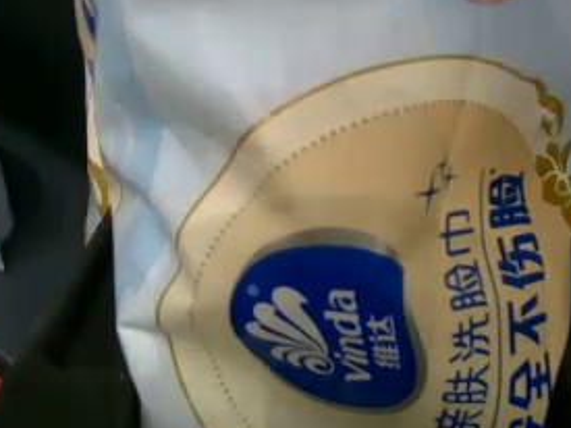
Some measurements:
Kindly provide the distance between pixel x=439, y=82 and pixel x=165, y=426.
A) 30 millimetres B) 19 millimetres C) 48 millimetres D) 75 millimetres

C) 48 millimetres

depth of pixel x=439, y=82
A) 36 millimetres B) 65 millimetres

B) 65 millimetres

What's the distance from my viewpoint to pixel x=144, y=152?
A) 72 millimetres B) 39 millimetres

A) 72 millimetres

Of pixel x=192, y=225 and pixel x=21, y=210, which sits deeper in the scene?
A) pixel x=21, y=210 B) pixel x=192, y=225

A) pixel x=21, y=210

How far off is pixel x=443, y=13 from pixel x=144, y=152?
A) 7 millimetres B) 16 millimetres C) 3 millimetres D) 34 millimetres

D) 34 millimetres

